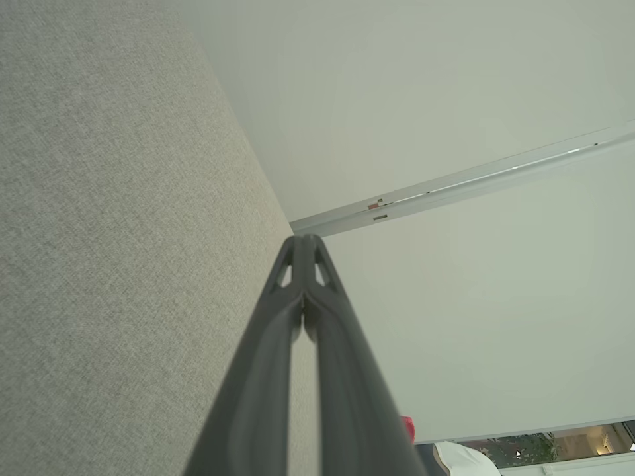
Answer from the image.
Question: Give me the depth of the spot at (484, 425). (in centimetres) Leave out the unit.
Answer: 117.4

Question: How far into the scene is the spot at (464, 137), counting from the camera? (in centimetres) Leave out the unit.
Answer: 69.4

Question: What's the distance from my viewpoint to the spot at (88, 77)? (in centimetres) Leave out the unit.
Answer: 19.2

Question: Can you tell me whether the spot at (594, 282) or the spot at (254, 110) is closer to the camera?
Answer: spot at (254, 110)

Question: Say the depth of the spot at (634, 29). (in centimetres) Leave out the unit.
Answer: 55.8

